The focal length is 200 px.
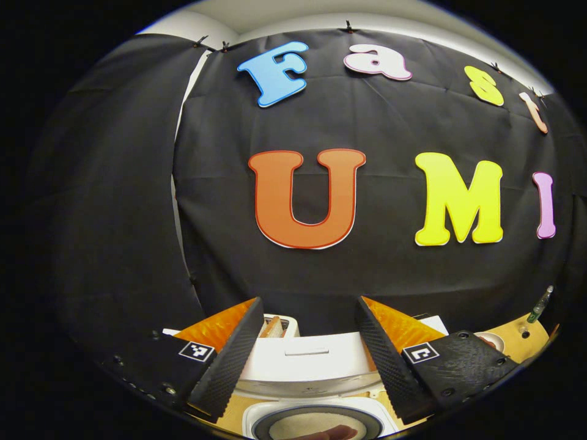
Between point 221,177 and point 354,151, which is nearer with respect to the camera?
point 354,151

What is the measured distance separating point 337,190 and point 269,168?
0.194 m

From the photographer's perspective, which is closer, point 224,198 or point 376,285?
point 376,285

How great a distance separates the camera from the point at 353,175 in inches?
18.49

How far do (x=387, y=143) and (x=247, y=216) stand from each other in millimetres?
444

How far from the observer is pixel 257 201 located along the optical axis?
525 mm

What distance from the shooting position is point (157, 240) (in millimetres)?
479

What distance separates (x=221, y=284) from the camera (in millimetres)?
581

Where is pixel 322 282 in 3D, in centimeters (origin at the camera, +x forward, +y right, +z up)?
(50.0, 7.5, -19.3)

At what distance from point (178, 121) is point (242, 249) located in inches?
21.55

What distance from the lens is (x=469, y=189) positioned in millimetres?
375

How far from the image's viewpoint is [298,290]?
1.687 feet

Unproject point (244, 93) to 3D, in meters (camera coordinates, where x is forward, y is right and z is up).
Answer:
(0.509, -0.180, 0.473)

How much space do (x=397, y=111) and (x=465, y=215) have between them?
387mm

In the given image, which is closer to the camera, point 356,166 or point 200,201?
point 356,166

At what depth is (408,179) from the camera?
43.3cm

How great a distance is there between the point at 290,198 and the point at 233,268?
28.4cm

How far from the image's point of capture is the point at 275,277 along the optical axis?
0.524 meters

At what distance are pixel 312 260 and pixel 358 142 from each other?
0.375 m

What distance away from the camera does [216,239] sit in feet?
1.777

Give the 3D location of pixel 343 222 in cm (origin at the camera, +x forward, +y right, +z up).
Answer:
(48.2, 12.5, -0.6)
